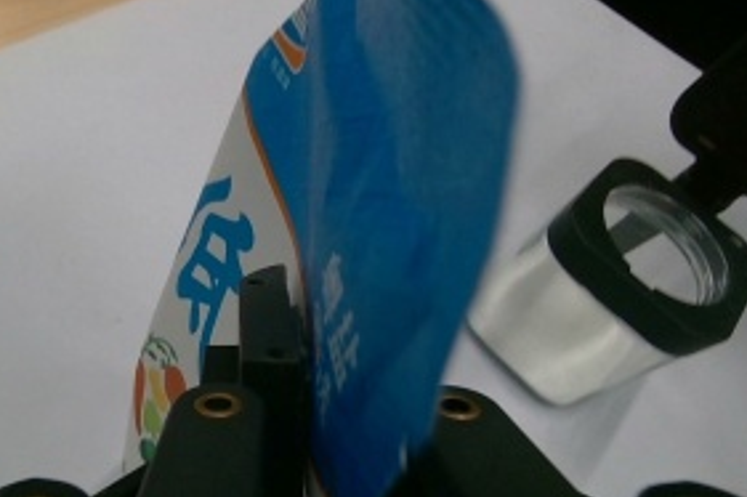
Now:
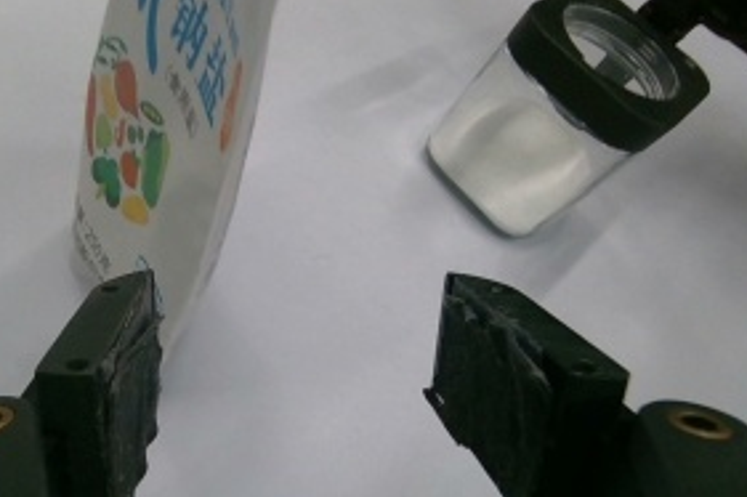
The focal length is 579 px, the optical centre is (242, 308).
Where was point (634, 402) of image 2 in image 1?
out of view
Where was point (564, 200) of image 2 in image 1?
[610, 380]
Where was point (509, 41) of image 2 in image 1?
[548, 235]
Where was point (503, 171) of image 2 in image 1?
[546, 349]
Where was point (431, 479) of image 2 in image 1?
out of view
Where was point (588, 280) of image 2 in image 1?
[635, 436]
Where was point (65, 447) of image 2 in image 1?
on the gripper
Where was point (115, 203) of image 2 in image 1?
out of view
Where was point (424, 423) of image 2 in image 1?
out of view
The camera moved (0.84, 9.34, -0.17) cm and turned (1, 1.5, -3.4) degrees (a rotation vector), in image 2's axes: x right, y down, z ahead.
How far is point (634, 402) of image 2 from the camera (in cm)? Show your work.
Same point in image 1: out of view, so can't triangulate
Depth ≈ 25.6 cm
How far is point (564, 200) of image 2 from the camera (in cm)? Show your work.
Same point in image 1: (610, 380)
Lens distortion: small
Corrected for the turn = (610, 380) rotated by (-1, -1.5, 3.4) degrees = (585, 410)
Parallax in y = 410 - 200 = 210 px
Pixels from centre = 410 - 308 = 102 px
Depth = (focal length · move down - pixels from centre · move ahead) / parallax = (579 · 9.34 - 102 · (-0.17)) / 210 = (5407.86 - (-17.34)) / 210 = 5425.2 / 210 = 25.8 cm
